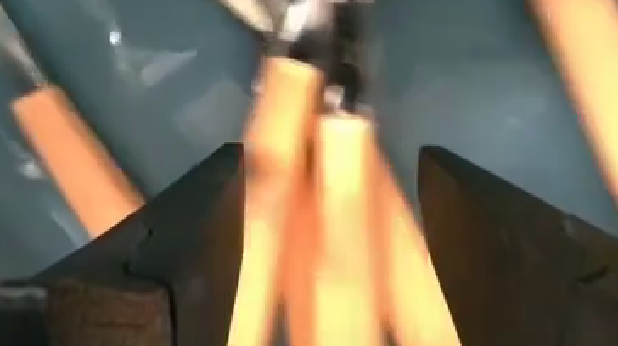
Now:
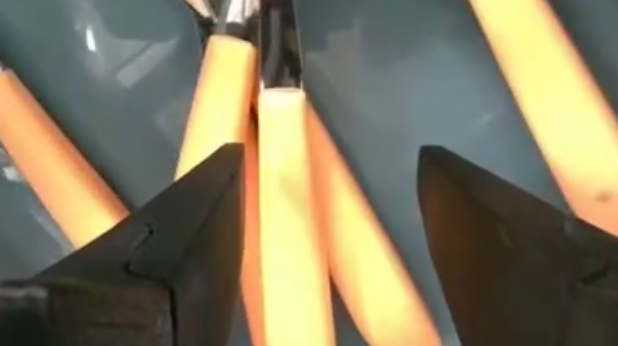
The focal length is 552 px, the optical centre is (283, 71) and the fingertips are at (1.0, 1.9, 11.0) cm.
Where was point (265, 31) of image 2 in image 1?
[330, 54]
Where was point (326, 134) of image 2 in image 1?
[389, 169]
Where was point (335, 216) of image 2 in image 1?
[393, 257]
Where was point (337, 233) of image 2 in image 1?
[394, 276]
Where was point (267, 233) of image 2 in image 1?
[329, 272]
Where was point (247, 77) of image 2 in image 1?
[306, 102]
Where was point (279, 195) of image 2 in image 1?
[335, 231]
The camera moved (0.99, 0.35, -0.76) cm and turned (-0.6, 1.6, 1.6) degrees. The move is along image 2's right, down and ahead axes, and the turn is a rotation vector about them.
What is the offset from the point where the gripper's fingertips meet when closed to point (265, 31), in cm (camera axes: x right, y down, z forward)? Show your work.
Same point in image 1: (330, 54)
Lens distortion: small
Corrected for the turn = (330, 54) rotated by (0.6, -1.6, -1.6) degrees = (314, 47)
Shift in x = 314 - 265 = 49 px
Pixels from centre = 314 - 283 = 31 px
Depth = (focal length × move right - pixels from centre × move ahead) / shift = (552 × 0.99 - 31 × (-0.76)) / 49 = (546.48 - (-23.56)) / 49 = 570.04 / 49 = 11.6 cm
Right of the camera = (x - centre x) × depth / focal length = (265 - 283) × 11.6 / 552 = -0.4 cm
Down from the camera = (y - centre y) × depth / focal length = (31 - 71) × 11.6 / 552 = -0.8 cm
From the fingertips = (right, down, depth) - fingertips = (-0.4, -0.8, 11.6) - (1.0, 1.9, 11.0) = (-1.4, -2.7, 0.6) cm
Between the fingers? no
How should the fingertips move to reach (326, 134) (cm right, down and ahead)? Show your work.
Same point in image 1: (389, 169)
Lens distortion: small
Corrected for the turn = (389, 169) rotated by (0.6, -1.6, -1.6) degrees = (376, 160)
Shift in x = 376 - 326 = 50 px
Pixels from centre = 376 - 283 = 93 px
Depth = (focal length × move right - pixels from centre × move ahead) / shift = (552 × 0.99 - 93 × (-0.76)) / 50 = (546.48 - (-70.68)) / 50 = 617.16 / 50 = 12.3 cm
Right of the camera = (x - centre x) × depth / focal length = (326 - 283) × 12.3 / 552 = 1.0 cm
Down from the camera = (y - centre y) × depth / focal length = (134 - 71) × 12.3 / 552 = 1.4 cm
From the fingertips = (right, down, depth) - fingertips = (1.0, 1.4, 12.3) - (1.0, 1.9, 11.0) = (0.0, -0.5, 1.3) cm
Between the fingers? maybe
